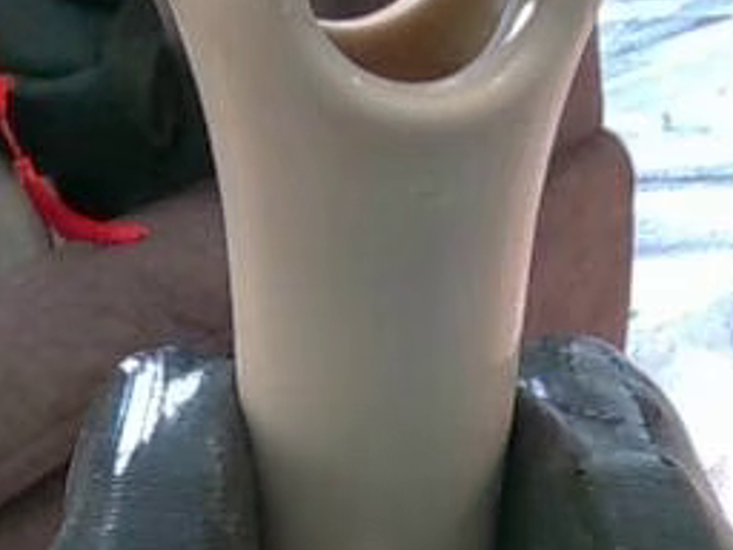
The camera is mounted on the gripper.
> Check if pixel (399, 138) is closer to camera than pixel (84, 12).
yep
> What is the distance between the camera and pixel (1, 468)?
26.5 inches
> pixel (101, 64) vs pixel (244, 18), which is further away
pixel (101, 64)
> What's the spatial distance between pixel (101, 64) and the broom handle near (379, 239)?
31.1 inches
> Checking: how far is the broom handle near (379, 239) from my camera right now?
2.9 inches
